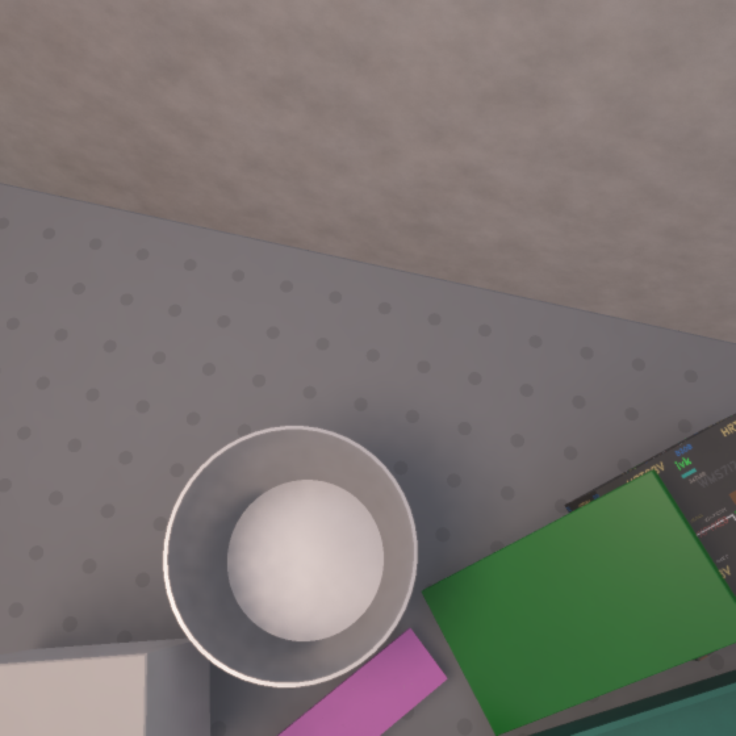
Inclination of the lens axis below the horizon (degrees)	73
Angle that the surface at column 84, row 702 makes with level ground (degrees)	0
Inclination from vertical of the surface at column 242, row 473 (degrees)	10
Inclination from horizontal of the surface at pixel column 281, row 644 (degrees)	72
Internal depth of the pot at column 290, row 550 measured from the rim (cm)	8.7
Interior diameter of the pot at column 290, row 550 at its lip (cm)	12.1
